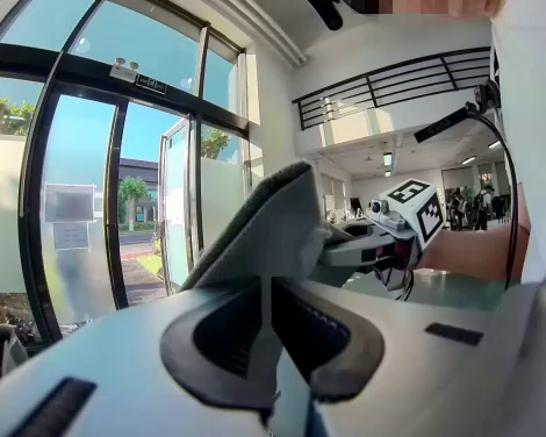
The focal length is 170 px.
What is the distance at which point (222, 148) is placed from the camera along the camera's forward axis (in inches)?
83.08

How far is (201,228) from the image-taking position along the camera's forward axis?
180.2 cm

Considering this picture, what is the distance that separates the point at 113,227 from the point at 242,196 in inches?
61.31

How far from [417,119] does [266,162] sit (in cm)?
244.9

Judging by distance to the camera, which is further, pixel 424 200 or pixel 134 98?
pixel 134 98

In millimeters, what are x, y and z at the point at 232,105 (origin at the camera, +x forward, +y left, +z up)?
(2296, 608, 1705)

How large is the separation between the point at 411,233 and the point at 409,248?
20 mm

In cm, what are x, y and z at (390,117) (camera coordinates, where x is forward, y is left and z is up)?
(221.8, -189.0, 154.1)

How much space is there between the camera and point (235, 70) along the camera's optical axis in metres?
2.258

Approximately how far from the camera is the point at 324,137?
279.4 cm

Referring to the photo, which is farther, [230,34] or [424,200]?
[230,34]

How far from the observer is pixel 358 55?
2247 mm

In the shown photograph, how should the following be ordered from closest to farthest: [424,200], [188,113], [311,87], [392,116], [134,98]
[424,200] < [134,98] < [188,113] < [392,116] < [311,87]

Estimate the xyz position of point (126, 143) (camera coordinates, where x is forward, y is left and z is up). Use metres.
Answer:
(1.255, 1.374, 0.663)

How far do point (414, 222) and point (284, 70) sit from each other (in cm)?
393.9

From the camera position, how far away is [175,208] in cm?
184.4

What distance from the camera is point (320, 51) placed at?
2.575m

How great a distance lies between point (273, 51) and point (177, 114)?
99.39 inches

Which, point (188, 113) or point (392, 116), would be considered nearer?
point (188, 113)

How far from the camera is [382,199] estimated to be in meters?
0.245

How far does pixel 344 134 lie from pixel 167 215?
291.0 centimetres

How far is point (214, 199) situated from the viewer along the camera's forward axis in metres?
2.008

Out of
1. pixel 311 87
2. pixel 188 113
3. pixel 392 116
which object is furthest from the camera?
pixel 311 87
